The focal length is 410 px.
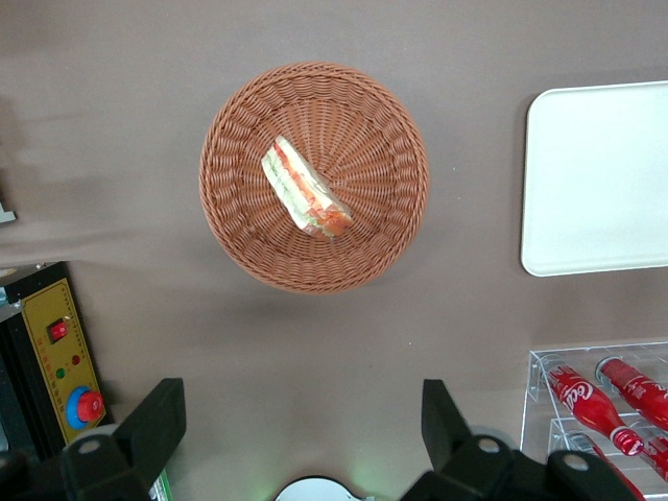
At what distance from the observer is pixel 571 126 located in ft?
1.833

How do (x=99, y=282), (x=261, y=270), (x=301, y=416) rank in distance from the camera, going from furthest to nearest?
(x=301, y=416)
(x=99, y=282)
(x=261, y=270)

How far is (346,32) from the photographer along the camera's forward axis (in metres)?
0.521

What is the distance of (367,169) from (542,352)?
409 millimetres

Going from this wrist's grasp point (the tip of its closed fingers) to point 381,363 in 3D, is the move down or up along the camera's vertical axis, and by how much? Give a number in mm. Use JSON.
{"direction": "down", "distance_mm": 120}

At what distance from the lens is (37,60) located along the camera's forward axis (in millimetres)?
519

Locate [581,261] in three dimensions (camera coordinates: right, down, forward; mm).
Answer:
(372, 8, 611)

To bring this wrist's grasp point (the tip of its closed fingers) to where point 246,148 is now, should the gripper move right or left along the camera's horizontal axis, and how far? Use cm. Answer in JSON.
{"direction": "left", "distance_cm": 11.0}

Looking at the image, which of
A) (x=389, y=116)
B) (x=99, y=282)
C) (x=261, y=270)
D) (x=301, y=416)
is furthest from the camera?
(x=301, y=416)

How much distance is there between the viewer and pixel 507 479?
0.311 ft

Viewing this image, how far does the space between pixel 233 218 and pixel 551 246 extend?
46.7 cm

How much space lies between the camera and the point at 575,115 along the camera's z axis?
0.555 metres

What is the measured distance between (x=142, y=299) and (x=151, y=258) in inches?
2.63

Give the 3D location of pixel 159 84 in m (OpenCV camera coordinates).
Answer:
(-0.234, -0.226, 0.530)

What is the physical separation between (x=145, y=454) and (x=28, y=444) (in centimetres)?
53.9

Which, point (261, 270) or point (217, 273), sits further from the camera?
point (217, 273)

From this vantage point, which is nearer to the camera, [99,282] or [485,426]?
[99,282]

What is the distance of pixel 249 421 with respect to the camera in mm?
666

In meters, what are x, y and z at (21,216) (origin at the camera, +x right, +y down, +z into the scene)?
(-0.446, -0.056, 0.569)

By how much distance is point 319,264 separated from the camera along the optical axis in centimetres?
57.9

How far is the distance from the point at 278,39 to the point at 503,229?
1.342 ft

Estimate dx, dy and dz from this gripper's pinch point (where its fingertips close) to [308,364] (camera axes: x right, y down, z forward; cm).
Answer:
(-3.3, 12.1, 48.0)

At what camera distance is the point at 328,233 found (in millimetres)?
501

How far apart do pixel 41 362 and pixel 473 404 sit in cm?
63.6

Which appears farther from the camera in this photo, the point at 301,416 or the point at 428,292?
the point at 301,416

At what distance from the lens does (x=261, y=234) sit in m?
0.576

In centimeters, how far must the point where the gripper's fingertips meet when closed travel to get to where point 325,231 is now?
33.6
